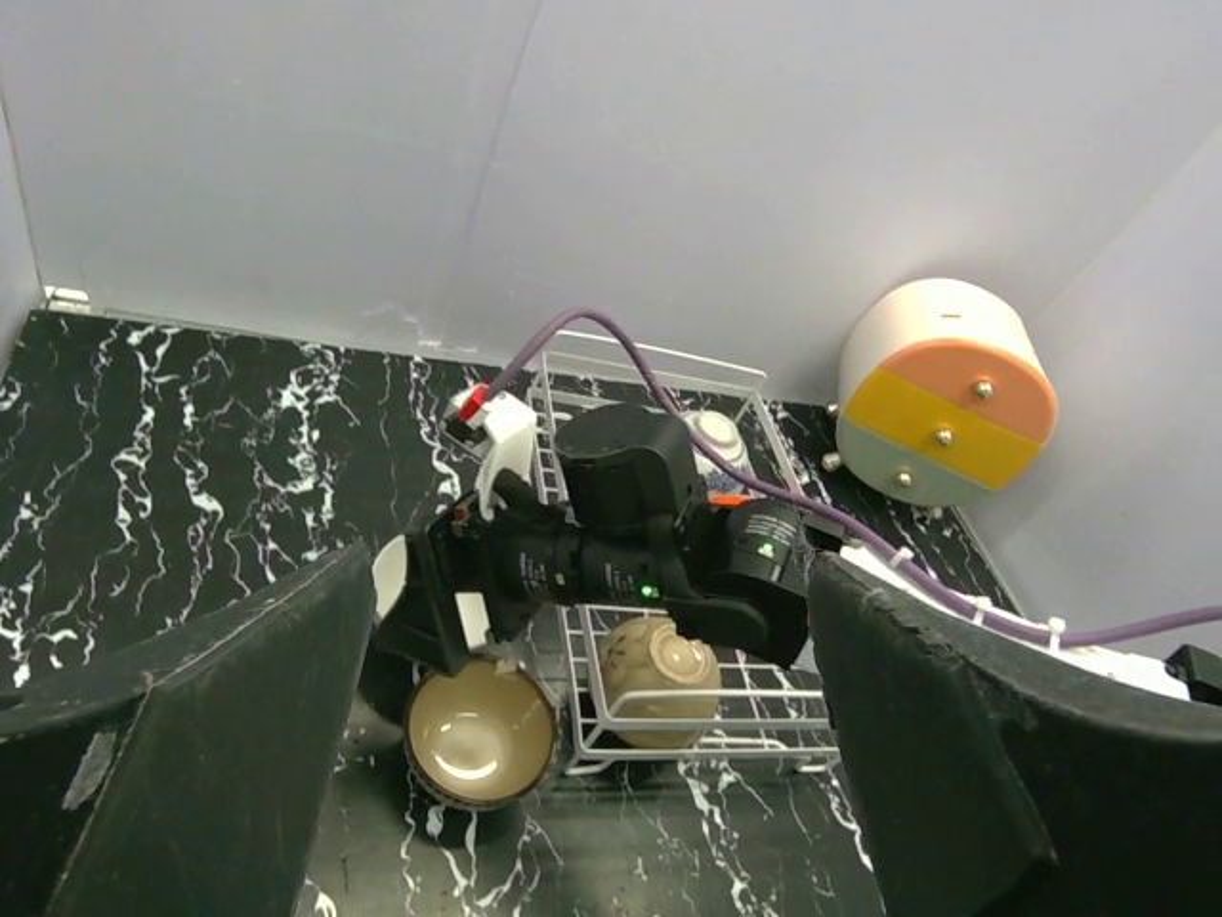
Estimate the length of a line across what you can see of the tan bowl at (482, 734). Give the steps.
Actual span ~ 11.0 cm
Edge pixels: (405, 734), (558, 734)
Apparent span = 558 - 405 = 153 px
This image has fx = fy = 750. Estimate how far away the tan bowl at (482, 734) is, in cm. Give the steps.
Depth = focal length * actual span / apparent span = 750 * 11.0 / 153 = 53.9 cm
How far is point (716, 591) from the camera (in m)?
0.40
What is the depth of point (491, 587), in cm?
45.8
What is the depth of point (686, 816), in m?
0.60
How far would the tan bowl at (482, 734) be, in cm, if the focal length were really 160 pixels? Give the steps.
Depth = focal length * actual span / apparent span = 160 * 11.0 / 153 = 11.5 cm
